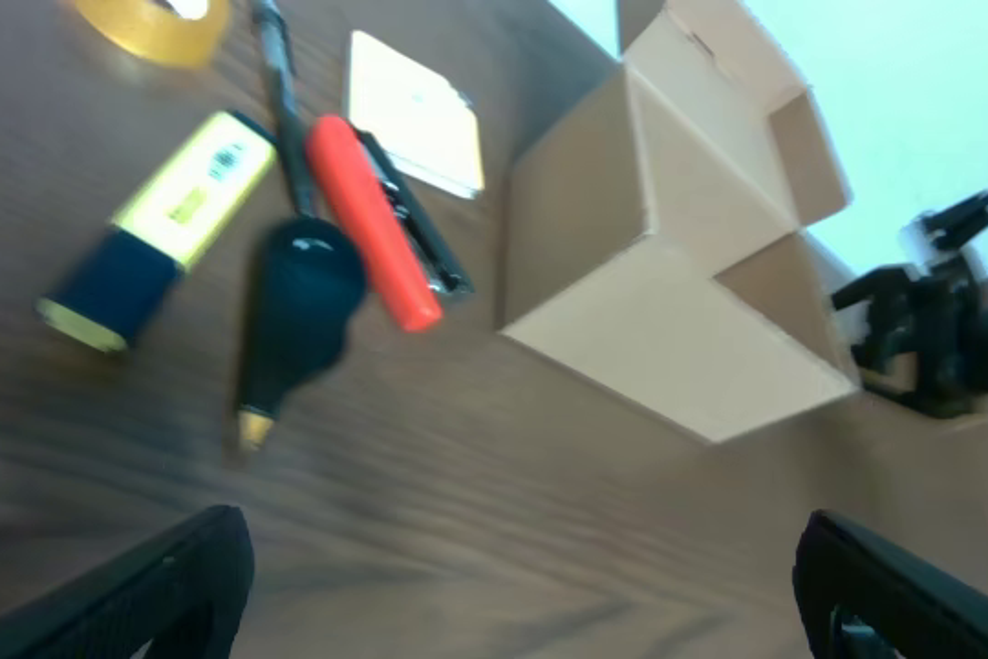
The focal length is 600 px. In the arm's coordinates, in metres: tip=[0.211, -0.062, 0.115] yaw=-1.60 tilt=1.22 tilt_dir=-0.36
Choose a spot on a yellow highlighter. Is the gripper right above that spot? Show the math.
Yellow highlighter: at (171, 220)
Spot straight below the gripper: (219, 635)
Error right in the picture ~ -0.058 m
Error up in the picture ~ 0.116 m
Picture right, in the arm's axes = (cos(yaw), sin(yaw)) = (cos(-1.60), sin(-1.60)) = (-0.029, -1.000)
Picture up, in the arm's axes = (-sin(yaw), cos(yaw)) = (1.000, -0.029)
Move = error right * picture right + error up * picture up = -0.058 * (-0.029, -1.000) + 0.116 * (1.000, -0.029) = (0.118, 0.055) m
Goal = tip + move = (0.211, -0.062) + (0.118, 0.055) = (0.329, -0.007) m
Length of the move = sqrt(0.118**2 + 0.055**2) = 0.130 m
Lined up (within 0.02 m)? 0.130 >= 0.02, so no
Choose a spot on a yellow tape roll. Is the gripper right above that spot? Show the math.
Yellow tape roll: at (171, 37)
Spot straight below the gripper: (219, 635)
Error right in the picture ~ -0.087 m
Error up in the picture ~ 0.204 m
Picture right, in the arm's axes = (cos(yaw), sin(yaw)) = (cos(-1.60), sin(-1.60)) = (-0.029, -1.000)
Picture up, in the arm's axes = (-sin(yaw), cos(yaw)) = (1.000, -0.029)
Move = error right * picture right + error up * picture up = -0.087 * (-0.029, -1.000) + 0.204 * (1.000, -0.029) = (0.207, 0.081) m
Goal = tip + move = (0.211, -0.062) + (0.207, 0.081) = (0.418, 0.019) m
Length of the move = sqrt(0.207**2 + 0.081**2) = 0.222 m
Lined up (within 0.02 m)? 0.222 >= 0.02, so no
